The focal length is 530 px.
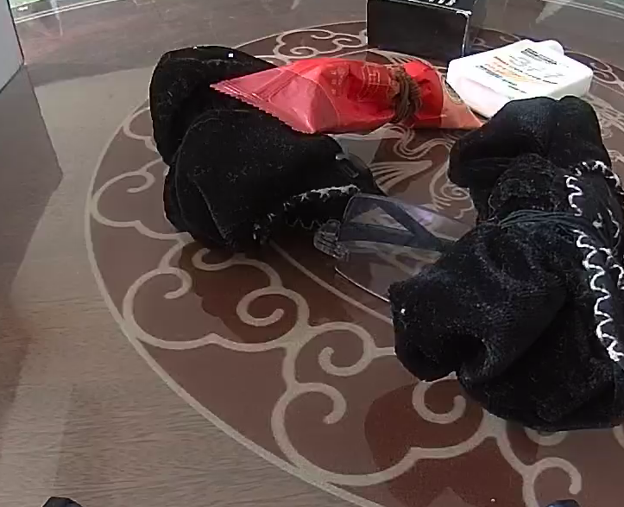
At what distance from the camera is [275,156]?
0.143 metres

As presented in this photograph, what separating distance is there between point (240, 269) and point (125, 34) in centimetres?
25.5

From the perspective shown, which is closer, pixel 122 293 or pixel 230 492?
pixel 230 492

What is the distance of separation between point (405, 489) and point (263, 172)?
0.291 ft

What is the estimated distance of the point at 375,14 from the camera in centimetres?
27.8

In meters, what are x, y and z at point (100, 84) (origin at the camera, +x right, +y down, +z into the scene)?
(-0.116, -0.098, 0.271)

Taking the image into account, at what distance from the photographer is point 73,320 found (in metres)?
0.149

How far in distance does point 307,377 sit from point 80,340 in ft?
0.222

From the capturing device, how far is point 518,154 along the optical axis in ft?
0.420

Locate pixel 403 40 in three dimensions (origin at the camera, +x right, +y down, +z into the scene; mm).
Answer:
(51, -122, 282)

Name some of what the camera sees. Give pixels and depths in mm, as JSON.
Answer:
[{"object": "white tube", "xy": [520, 73], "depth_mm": 246}, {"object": "red snack packet", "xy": [338, 95], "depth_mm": 165}, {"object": "black box", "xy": [425, 4], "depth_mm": 264}]

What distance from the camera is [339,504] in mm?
110

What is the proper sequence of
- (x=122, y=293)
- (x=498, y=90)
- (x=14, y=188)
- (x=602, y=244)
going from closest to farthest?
(x=602, y=244)
(x=122, y=293)
(x=14, y=188)
(x=498, y=90)

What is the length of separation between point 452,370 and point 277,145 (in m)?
0.076

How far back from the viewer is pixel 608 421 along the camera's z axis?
0.307ft

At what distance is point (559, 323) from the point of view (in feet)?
0.322

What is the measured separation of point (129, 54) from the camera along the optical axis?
0.302 m

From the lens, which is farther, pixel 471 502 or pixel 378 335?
pixel 378 335
